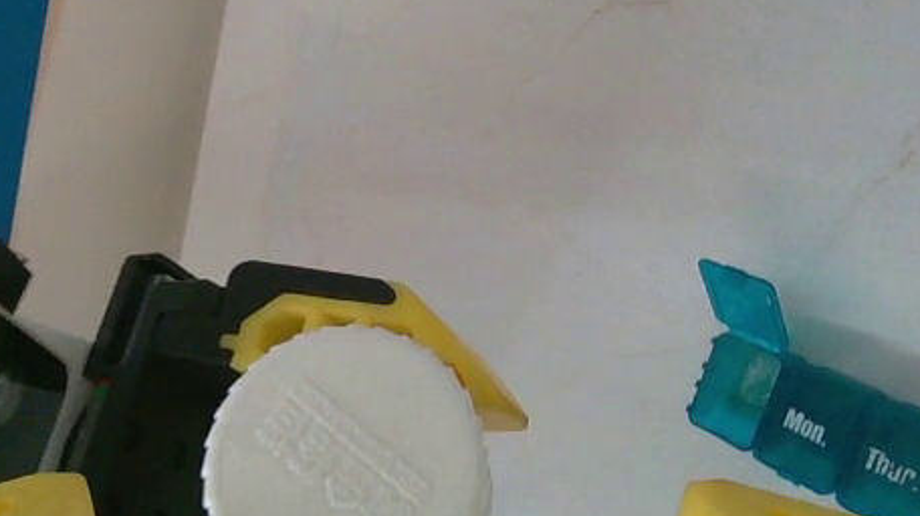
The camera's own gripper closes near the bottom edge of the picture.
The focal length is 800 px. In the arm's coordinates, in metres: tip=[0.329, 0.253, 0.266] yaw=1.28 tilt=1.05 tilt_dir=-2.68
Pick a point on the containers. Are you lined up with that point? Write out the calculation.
Containers: pixel (836, 430)
Where the gripper would land, going straight down: (463, 506)
Offset right in the picture: about -0.034 m (measured in the arm's xy plane; from this camera angle, the point appears right of the landing spot)
Offset up in the picture: about 0.005 m
Picture right, in the arm's axes = (cos(yaw), sin(yaw)) = (cos(1.28), sin(1.28)) = (0.287, 0.958)
Picture up, in the arm's axes = (-sin(yaw), cos(yaw)) = (-0.958, 0.287)
Move = offset right * picture right + offset up * picture up = -0.034 * (0.287, 0.958) + 0.005 * (-0.958, 0.287) = (-0.015, -0.031) m
Target = tip + move = (0.329, 0.253) + (-0.015, -0.031) = (0.314, 0.222) m
Distance to move = sqrt((-0.015)^2 + (-0.031)^2) = 0.034 m
Lined up (within 0.02 m)? 0.034 >= 0.02, so no
